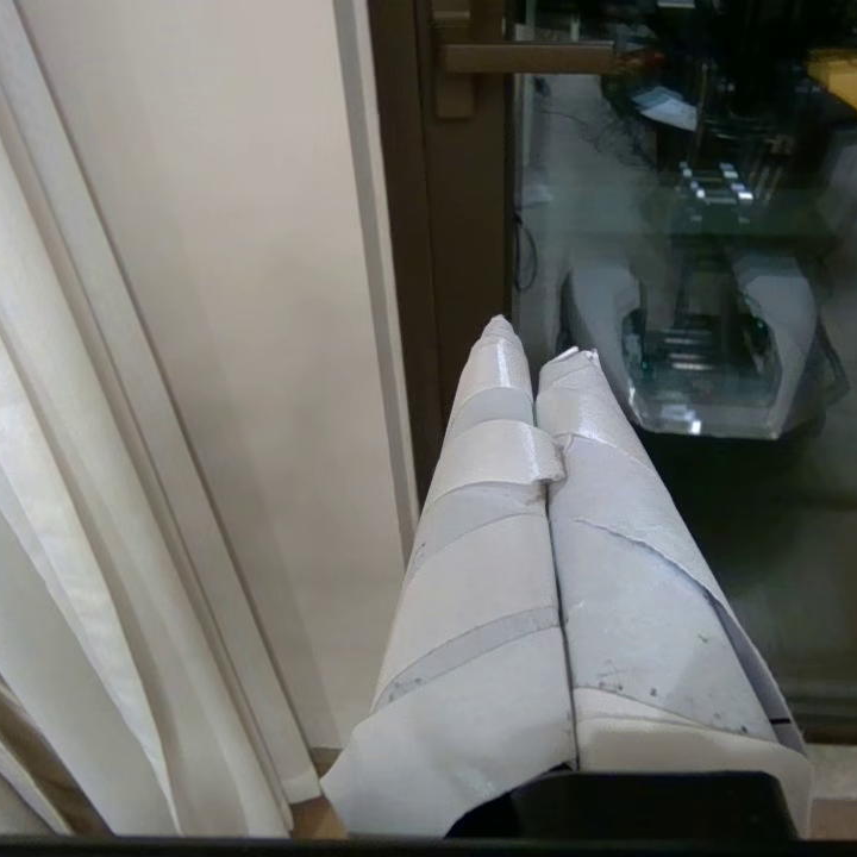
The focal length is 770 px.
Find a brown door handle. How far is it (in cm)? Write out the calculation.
Location: (471, 51)
Edges: (436, 58), (614, 58)
Span in the image = 614 - 436 = 178 px
Actual span ≈ 12.6 cm
Depth = focal length * actual span / span in the image = 770 * 12.6 / 178 = 54.5 cm
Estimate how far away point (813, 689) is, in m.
1.149
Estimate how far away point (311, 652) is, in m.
0.970
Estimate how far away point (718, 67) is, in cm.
57.6
